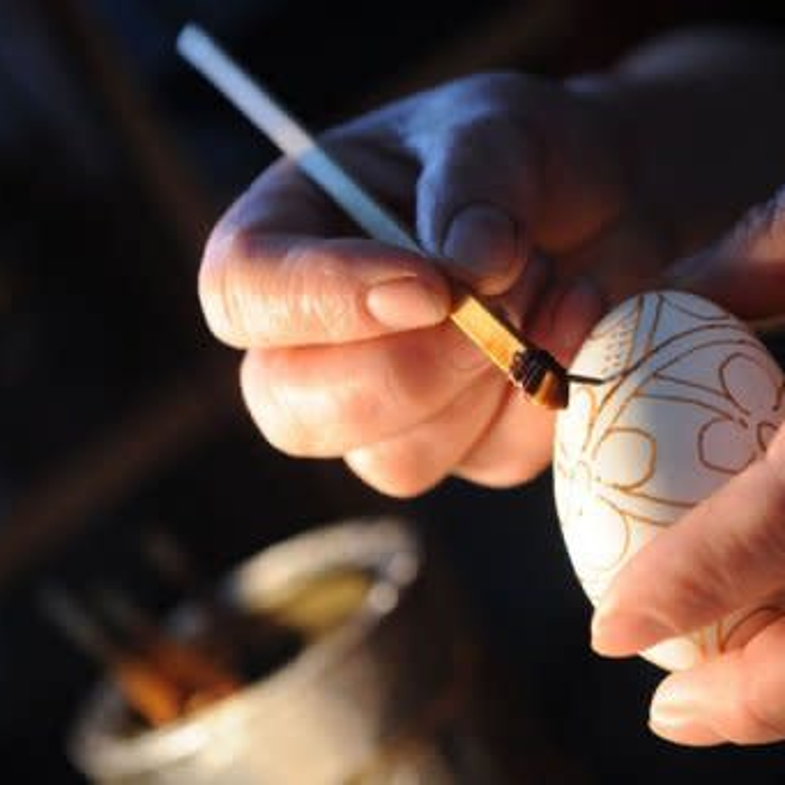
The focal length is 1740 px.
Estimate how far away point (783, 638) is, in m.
0.24
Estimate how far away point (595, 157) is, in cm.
34.4
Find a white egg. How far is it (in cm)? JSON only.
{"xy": [661, 443], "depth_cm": 26.2}
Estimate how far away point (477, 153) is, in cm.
30.3
